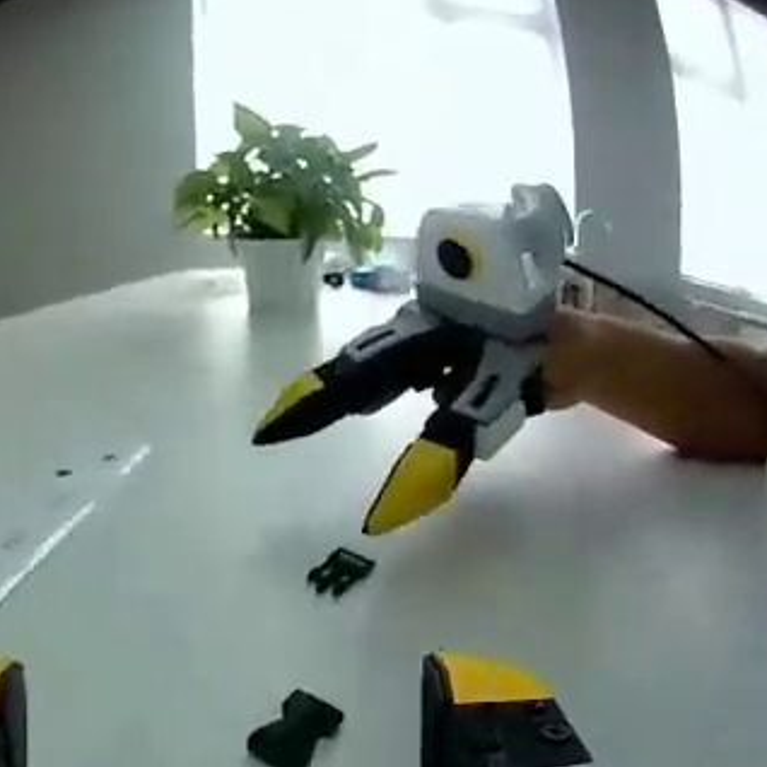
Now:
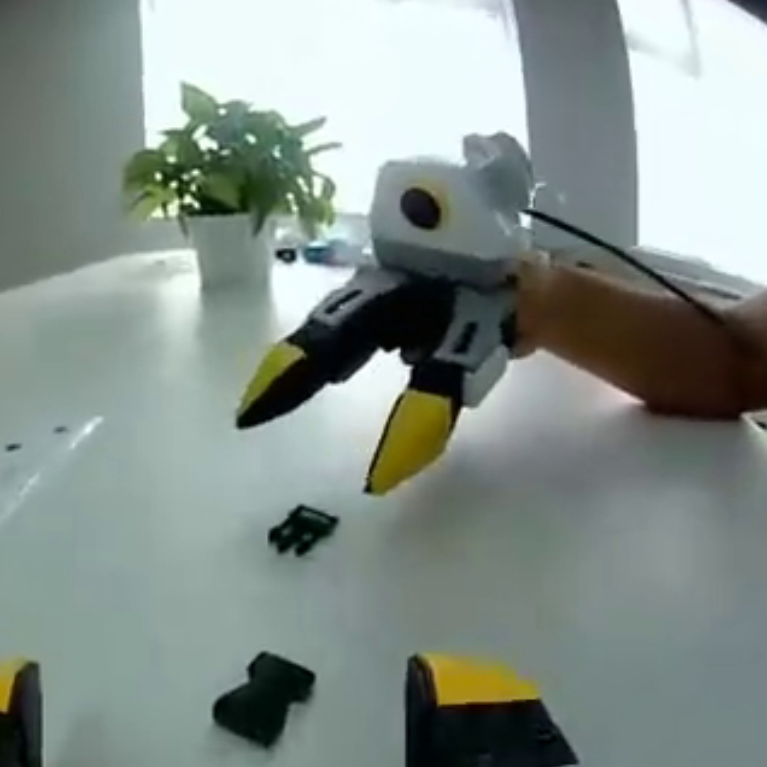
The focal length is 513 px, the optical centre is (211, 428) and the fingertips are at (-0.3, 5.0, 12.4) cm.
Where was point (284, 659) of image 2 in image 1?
[317, 698]
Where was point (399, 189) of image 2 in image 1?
[436, 238]
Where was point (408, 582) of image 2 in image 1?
[435, 624]
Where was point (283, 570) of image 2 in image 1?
[320, 610]
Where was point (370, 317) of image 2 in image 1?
[399, 357]
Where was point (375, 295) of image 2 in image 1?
[408, 336]
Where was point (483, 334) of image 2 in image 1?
[502, 388]
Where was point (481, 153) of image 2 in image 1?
[521, 203]
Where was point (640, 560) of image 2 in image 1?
[663, 601]
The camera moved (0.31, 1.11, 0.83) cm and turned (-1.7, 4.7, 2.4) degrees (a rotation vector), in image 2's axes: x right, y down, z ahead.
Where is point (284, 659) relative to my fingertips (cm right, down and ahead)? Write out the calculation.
Match in image 1: (317, 698)
Lens distortion: too large to triangulate
Depth by eye ~ 14.6 cm
Right of the camera ~ 2.3 cm
Down from the camera ~ 7.1 cm
Offset = (right, down, depth) - fingertips = (2.3, 7.1, 14.6) - (-0.3, 5.0, 12.4) = (2.6, 2.1, 2.2) cm
Between the fingers? no
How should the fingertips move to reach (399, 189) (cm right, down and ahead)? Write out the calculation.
Match in image 1: (436, 238)
Lens distortion: too large to triangulate
Depth by eye ~ 22.4 cm
Right of the camera ~ 9.4 cm
Down from the camera ~ -12.0 cm
Offset = (right, down, depth) - fingertips = (9.4, -12.0, 22.4) - (-0.3, 5.0, 12.4) = (9.7, -17.0, 10.0) cm
Between the fingers? no
